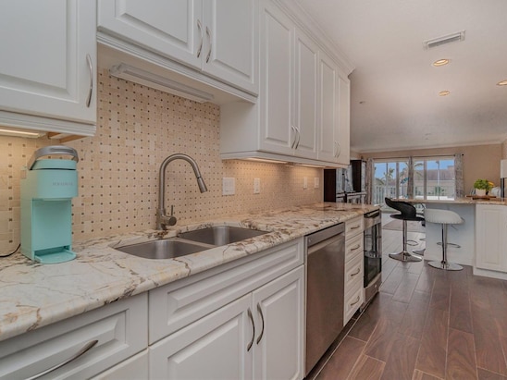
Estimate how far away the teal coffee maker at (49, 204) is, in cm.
86.4
